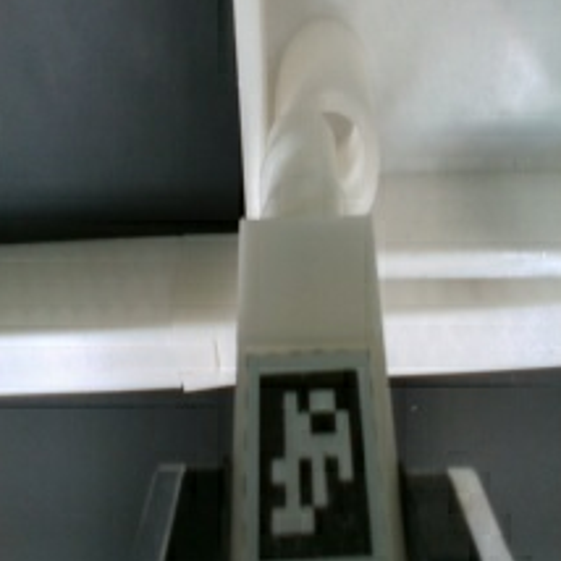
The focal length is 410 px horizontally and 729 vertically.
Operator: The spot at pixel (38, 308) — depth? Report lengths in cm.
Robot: 16.5
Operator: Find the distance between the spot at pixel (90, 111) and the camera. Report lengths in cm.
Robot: 15.5
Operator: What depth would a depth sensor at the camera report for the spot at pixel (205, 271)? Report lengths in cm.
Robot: 16.8
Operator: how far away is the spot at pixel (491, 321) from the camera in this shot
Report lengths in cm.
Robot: 15.4
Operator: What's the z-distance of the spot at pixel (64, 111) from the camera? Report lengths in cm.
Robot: 15.5
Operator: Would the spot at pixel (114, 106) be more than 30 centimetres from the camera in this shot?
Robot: No.
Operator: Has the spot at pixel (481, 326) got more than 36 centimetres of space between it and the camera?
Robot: No.
